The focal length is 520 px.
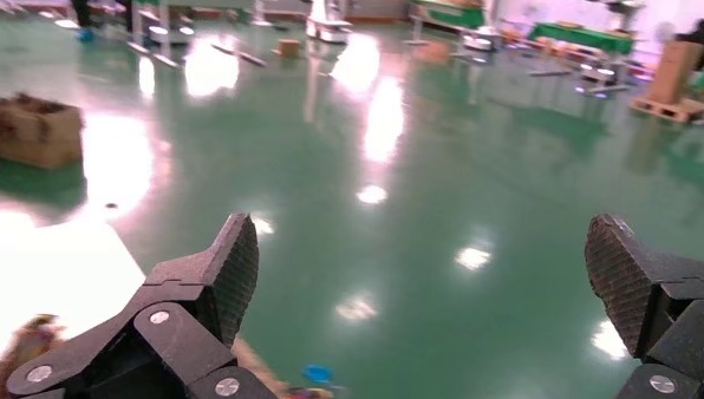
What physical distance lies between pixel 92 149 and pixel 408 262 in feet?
6.443

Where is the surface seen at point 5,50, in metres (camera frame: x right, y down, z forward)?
(-2.974, -1.288, 4.609)

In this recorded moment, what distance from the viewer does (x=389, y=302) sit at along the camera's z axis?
2086 millimetres

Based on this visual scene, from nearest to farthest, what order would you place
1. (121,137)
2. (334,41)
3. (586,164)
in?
(121,137) → (586,164) → (334,41)

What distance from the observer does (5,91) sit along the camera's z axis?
3.713 meters

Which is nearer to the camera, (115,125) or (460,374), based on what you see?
(460,374)

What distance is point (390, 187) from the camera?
3092mm

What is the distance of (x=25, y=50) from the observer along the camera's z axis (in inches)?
184.59

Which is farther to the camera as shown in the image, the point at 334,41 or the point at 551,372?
the point at 334,41

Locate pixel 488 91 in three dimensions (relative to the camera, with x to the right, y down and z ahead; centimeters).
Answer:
(152.0, -120.2, 563.6)

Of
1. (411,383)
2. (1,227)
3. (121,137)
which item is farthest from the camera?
(121,137)

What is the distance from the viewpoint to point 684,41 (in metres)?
5.704

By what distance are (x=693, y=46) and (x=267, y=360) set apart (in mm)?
6259

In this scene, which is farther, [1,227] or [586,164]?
[586,164]

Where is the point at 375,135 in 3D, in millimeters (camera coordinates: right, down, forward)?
(179, -483, 3867)

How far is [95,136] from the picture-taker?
10.558ft

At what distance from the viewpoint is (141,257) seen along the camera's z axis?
7.098 feet

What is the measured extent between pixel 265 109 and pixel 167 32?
1770 mm

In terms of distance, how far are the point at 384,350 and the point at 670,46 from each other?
5878mm

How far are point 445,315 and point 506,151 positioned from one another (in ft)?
7.245

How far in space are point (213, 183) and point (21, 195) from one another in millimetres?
868

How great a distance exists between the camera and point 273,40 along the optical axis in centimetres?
651.6

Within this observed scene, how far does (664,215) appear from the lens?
3.214 meters
